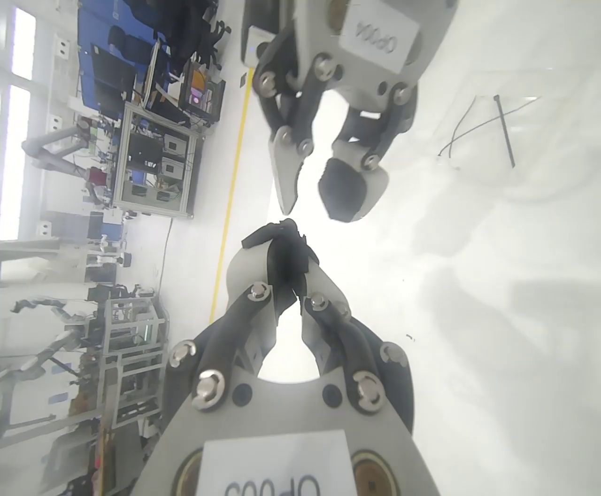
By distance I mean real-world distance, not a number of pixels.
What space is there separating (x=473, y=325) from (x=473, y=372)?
2.06 inches

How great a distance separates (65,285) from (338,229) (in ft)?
19.30

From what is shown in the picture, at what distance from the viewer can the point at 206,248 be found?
2597 millimetres

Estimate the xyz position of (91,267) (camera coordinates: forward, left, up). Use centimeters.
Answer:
(442.6, 418.1, -45.5)

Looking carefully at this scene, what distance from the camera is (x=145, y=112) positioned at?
256.2 centimetres

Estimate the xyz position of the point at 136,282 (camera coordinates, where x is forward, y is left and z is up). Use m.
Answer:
(4.785, 3.490, -0.824)

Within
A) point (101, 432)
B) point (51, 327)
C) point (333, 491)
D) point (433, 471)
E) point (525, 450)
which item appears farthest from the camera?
point (51, 327)

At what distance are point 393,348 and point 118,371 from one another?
4.07 meters

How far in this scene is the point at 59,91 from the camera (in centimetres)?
319.4

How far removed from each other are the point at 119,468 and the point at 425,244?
415.5 centimetres

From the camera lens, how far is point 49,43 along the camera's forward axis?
3047 mm

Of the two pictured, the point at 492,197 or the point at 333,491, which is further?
the point at 492,197

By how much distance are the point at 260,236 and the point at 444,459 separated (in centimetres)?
35.4

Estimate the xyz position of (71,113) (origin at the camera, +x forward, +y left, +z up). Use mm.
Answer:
(3152, 3283, 1996)

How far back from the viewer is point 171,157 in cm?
286.8

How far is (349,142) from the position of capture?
0.423 ft

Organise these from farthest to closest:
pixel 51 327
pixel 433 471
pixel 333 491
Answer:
1. pixel 51 327
2. pixel 433 471
3. pixel 333 491

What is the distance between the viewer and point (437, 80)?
0.29 meters

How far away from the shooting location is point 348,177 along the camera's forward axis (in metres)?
0.12

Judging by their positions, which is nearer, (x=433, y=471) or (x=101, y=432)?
(x=433, y=471)

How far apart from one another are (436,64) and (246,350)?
0.43 metres

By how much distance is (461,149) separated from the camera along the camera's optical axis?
0.27 meters

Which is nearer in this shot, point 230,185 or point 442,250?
point 442,250
